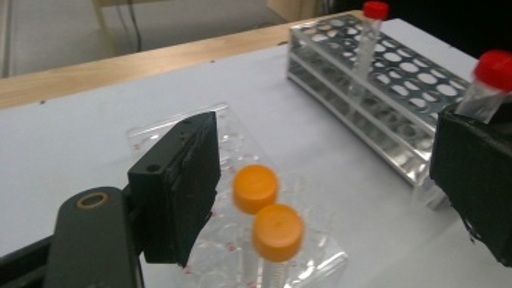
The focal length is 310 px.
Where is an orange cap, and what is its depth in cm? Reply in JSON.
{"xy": [277, 230], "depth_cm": 12.1}
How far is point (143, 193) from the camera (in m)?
0.065
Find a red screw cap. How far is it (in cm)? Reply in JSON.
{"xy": [502, 69], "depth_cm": 13.7}
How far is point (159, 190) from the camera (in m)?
0.065
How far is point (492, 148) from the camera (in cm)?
7.5
